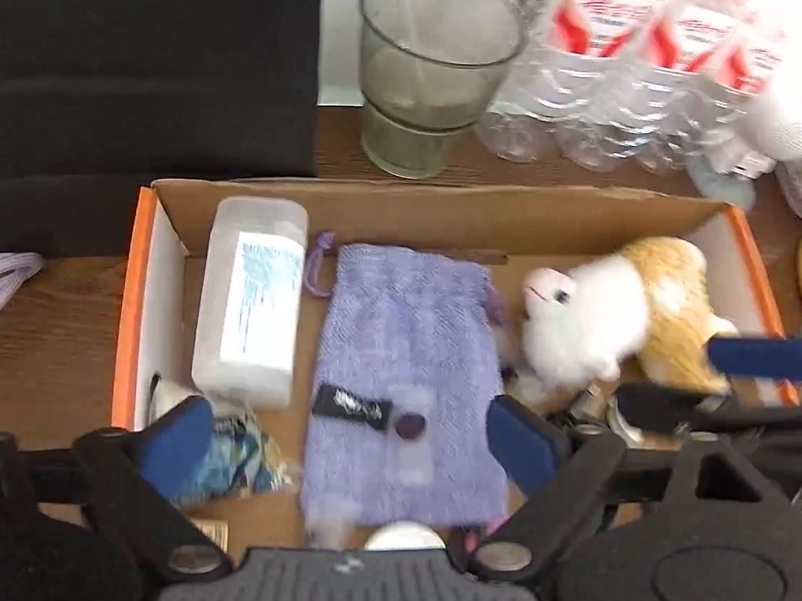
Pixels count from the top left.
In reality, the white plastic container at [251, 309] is 4.2 centimeters wide.
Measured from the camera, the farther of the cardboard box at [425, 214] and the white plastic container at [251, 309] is the cardboard box.
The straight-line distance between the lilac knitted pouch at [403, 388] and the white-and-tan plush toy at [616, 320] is 11.2 centimeters.
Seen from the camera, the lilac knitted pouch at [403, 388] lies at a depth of 25.4 centimeters.
